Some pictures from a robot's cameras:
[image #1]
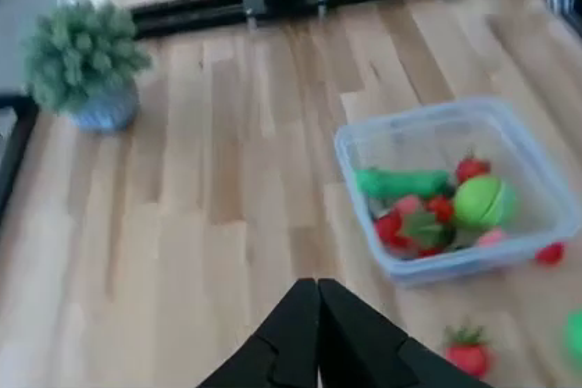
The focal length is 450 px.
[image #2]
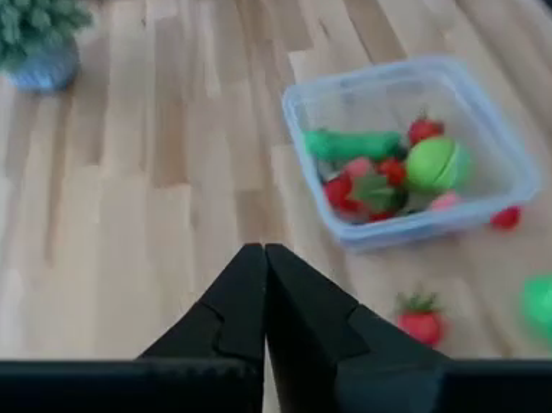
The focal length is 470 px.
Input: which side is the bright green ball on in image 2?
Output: Right
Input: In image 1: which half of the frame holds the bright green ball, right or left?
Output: Right
